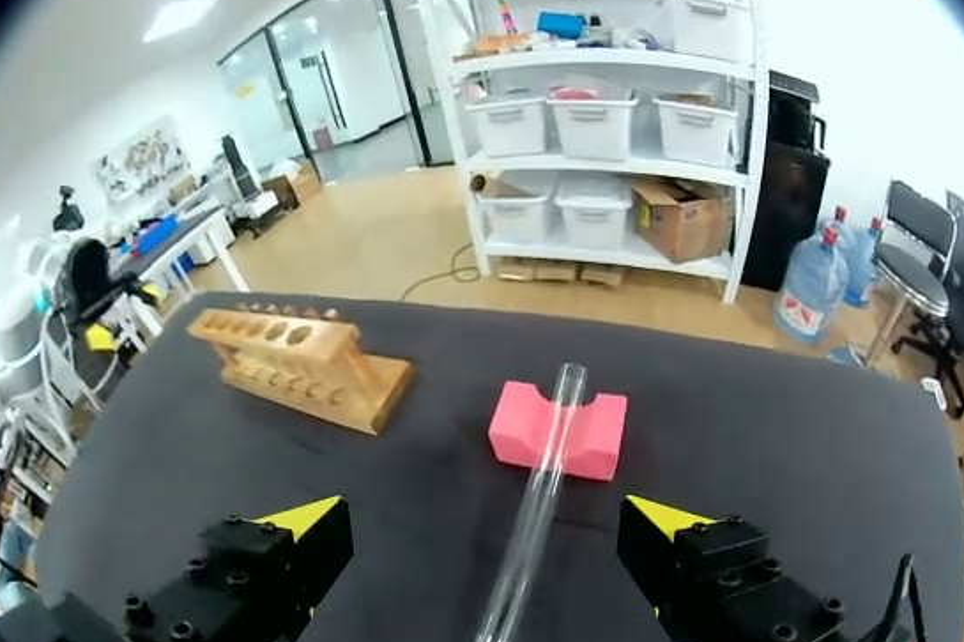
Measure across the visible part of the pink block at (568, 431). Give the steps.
Real span: about 7.9 cm
Edges: (492, 418), (621, 440)
Span in pixels = sqrt((621 - 492)^2 + (440 - 418)^2) = 131 px
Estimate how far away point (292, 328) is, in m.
0.250
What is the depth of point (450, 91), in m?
1.110
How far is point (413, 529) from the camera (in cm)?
22.4
